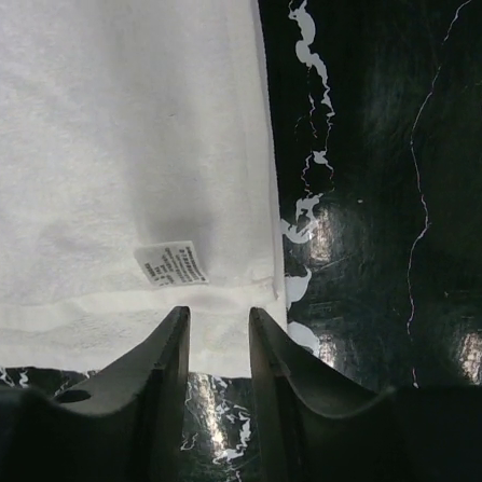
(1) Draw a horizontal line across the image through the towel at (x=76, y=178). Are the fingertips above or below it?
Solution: Below.
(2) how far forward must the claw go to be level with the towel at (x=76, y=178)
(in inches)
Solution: Around 2.4 inches.
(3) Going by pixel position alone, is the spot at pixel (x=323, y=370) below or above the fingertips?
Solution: Below.
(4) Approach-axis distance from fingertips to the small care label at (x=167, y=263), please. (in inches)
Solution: Around 1.6 inches.
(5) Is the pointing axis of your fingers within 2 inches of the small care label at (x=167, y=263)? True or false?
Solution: True.
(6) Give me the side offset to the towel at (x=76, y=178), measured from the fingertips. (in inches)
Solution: Left: 2.4 inches.
